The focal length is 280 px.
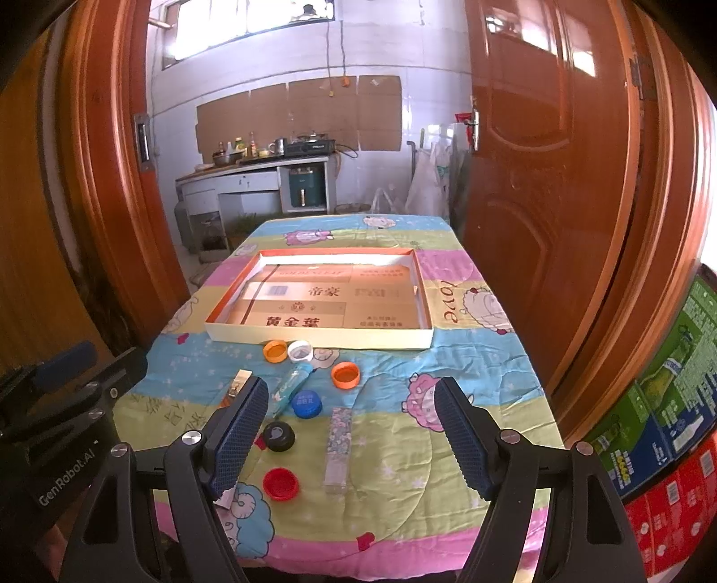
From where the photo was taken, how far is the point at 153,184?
1.083ft

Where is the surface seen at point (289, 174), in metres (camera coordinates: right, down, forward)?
(-0.453, -0.933, 1.756)

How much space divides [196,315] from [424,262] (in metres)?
0.425

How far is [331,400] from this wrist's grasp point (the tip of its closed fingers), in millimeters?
163

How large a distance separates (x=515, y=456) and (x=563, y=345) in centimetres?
64.7

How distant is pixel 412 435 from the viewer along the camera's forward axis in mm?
239

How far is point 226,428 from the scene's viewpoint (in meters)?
0.077

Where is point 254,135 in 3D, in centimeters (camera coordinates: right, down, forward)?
(-83.9, -145.0, 190.6)

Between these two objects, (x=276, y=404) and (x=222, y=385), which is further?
(x=222, y=385)

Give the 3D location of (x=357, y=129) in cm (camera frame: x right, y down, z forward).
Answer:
(3.4, -140.8, 186.8)

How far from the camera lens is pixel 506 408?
0.252 metres

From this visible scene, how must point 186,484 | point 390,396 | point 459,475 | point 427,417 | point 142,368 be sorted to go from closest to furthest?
point 186,484 → point 142,368 → point 459,475 → point 427,417 → point 390,396

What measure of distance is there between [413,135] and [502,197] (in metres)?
1.473

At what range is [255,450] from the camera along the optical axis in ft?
0.757

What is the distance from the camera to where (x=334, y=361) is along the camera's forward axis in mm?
323

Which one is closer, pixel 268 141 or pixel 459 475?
pixel 459 475

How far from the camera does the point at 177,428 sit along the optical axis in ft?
0.781

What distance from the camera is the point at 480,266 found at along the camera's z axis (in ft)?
3.426

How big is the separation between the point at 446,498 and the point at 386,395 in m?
0.125

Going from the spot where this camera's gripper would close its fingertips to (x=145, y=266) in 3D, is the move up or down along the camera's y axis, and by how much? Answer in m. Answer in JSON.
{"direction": "up", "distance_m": 0.102}

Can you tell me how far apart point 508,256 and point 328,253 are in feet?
2.046

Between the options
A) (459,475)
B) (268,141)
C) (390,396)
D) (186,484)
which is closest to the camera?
(186,484)

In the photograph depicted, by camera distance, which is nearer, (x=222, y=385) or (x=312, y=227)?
(x=222, y=385)

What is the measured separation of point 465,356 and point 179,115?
116.19 inches

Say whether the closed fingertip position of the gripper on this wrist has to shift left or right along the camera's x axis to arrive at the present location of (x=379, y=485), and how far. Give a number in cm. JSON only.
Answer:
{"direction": "right", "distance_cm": 2.1}

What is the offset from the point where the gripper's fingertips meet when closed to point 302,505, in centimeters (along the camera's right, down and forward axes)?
(-4.4, 12.9, 5.7)

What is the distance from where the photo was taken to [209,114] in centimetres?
177.0
